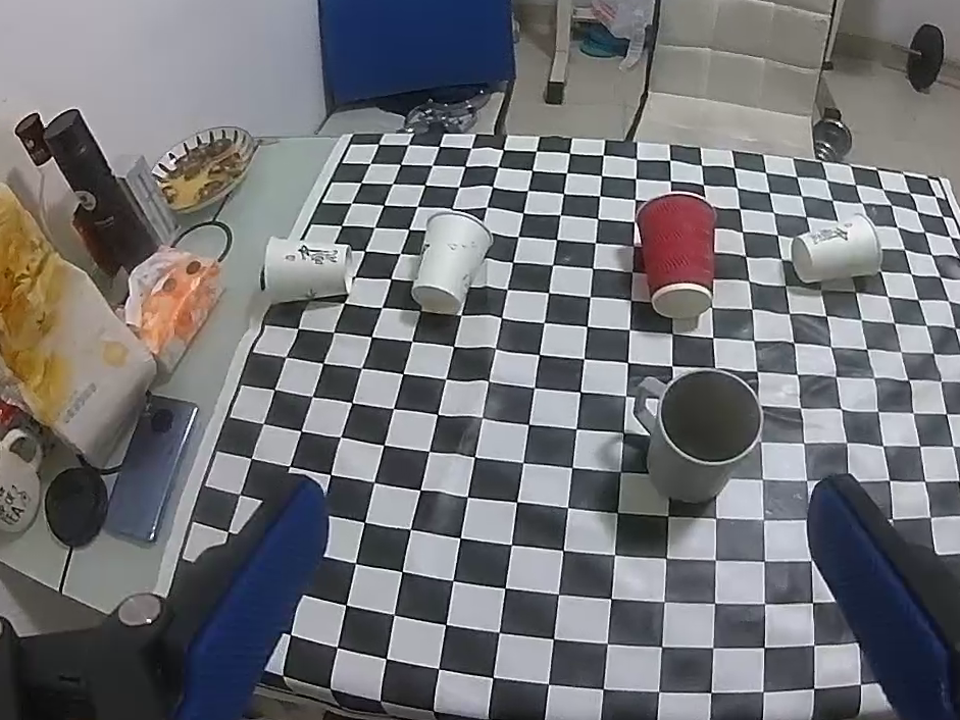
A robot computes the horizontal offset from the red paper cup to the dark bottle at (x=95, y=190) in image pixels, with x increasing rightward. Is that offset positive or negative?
Negative

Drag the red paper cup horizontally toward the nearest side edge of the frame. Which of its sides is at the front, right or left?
Right

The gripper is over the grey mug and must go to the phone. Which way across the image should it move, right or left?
Left

